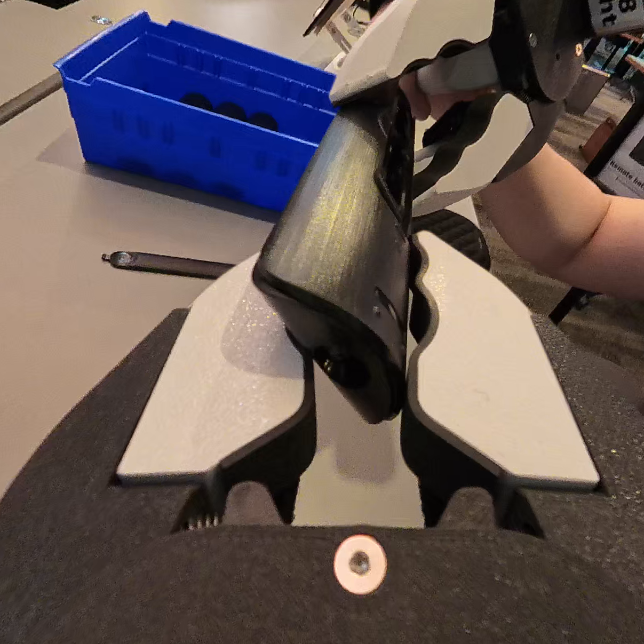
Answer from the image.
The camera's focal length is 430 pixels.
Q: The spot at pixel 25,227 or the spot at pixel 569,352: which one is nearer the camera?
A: the spot at pixel 569,352
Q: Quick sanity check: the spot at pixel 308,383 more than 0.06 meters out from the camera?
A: yes
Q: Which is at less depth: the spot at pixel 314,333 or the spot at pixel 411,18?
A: the spot at pixel 314,333
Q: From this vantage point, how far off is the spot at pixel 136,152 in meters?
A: about 0.445 meters
